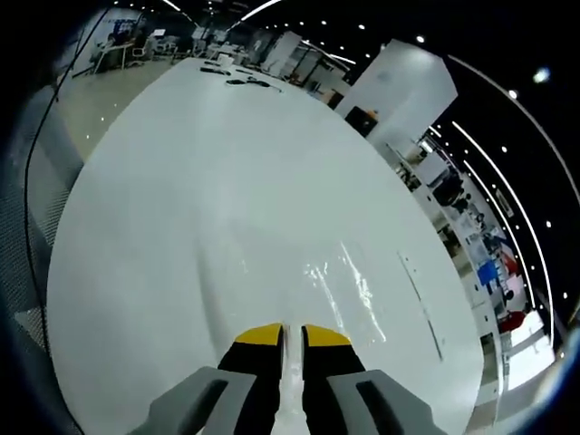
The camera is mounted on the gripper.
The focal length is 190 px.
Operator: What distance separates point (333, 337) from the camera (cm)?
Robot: Roughly 8.7cm.
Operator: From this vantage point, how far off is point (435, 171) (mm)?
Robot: The depth is 1725mm.
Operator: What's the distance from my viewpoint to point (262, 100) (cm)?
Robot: Somewhere near 57.0cm.
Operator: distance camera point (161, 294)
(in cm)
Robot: It's about 13.2cm away.
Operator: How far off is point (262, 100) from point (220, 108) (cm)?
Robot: About 26.2cm, straight-line.
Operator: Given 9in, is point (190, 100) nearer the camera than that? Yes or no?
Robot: No.
